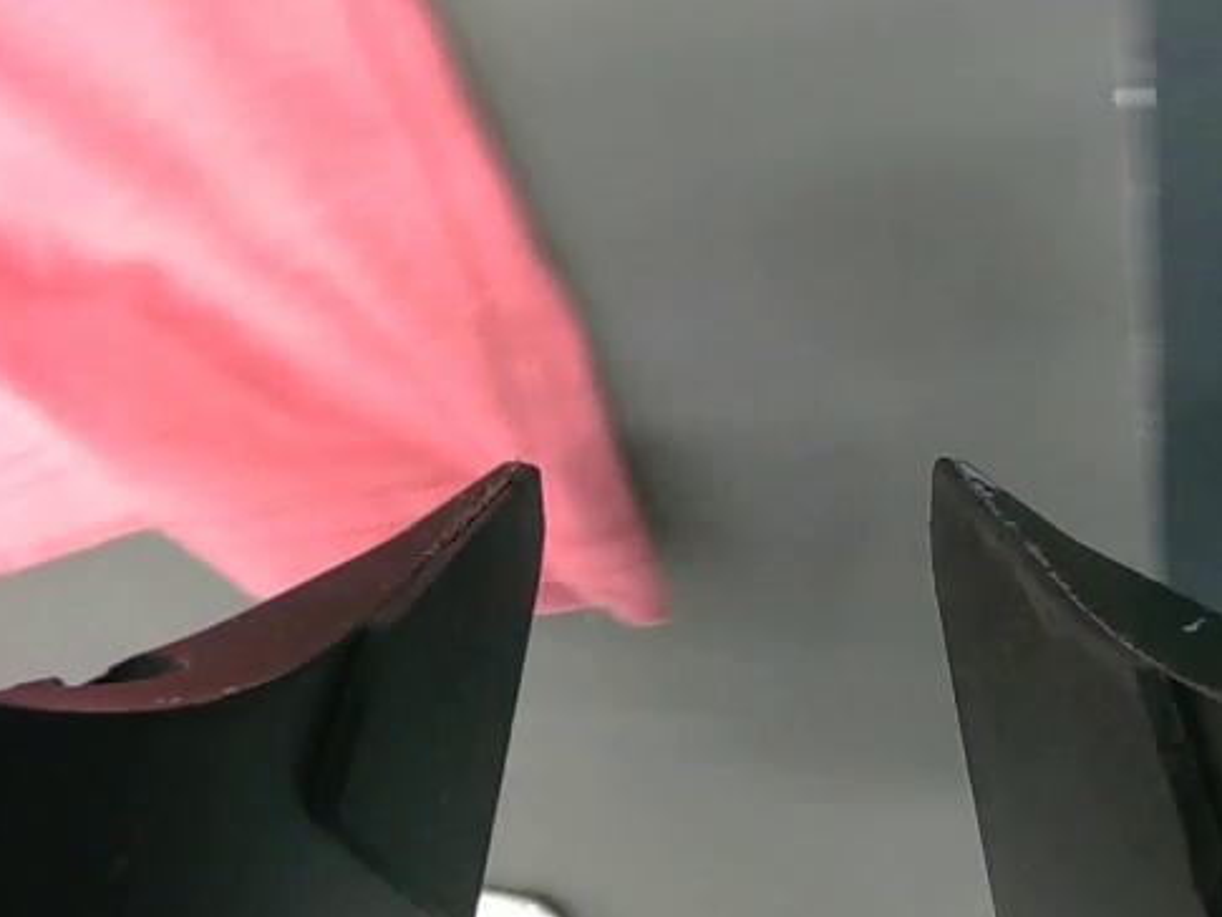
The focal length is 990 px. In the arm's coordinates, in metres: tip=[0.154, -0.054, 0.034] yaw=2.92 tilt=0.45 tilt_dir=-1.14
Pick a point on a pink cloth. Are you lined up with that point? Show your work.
Pink cloth: pixel (235, 303)
Spot straight below the gripper: (775, 400)
Offset right in the picture ≈ -0.100 m
Offset up in the picture ≈ 0.011 m
Picture right, in the arm's axes = (cos(yaw), sin(yaw)) = (cos(2.92), sin(2.92)) = (-0.976, 0.220)
Picture up, in the arm's axes = (-sin(yaw), cos(yaw)) = (-0.220, -0.976)
Move = offset right · picture right + offset up · picture up = -0.100 · (-0.976, 0.220) + 0.011 · (-0.220, -0.976) = (0.095, -0.033) m
Target = tip + move = (0.154, -0.054) + (0.095, -0.033) = (0.249, -0.087) m
Length of the move = √(0.095² + (-0.033)²) = 0.101 m
Lined up (within 0.02 m)? 0.101 ≥ 0.02, so no
